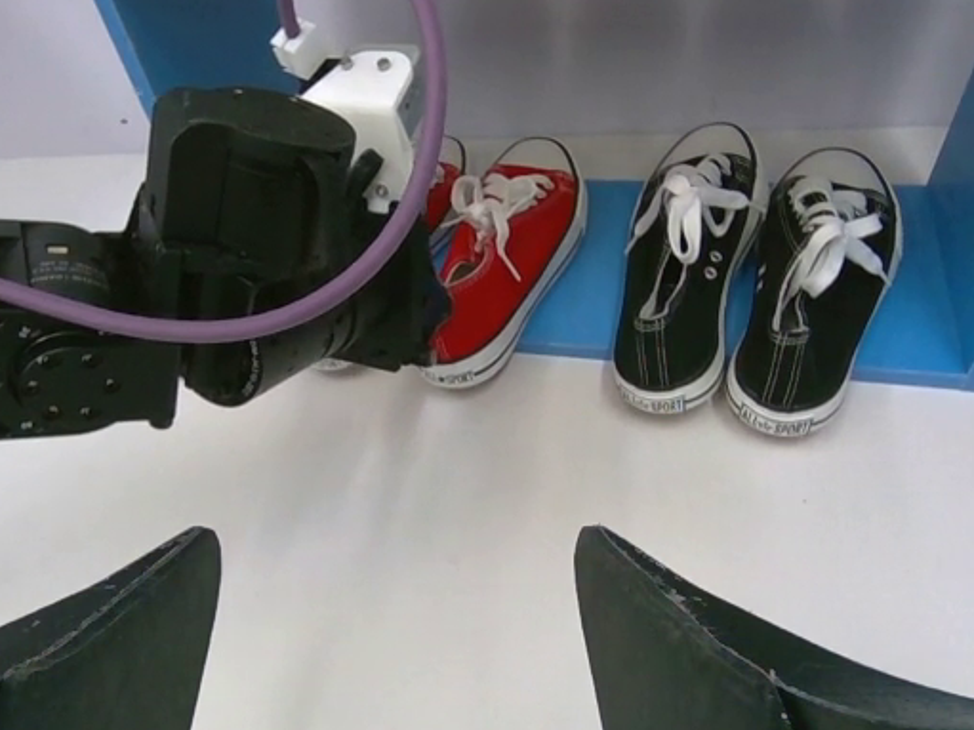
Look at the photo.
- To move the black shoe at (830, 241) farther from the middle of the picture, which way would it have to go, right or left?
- Right
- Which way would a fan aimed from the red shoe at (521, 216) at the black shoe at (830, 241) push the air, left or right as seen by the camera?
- Right
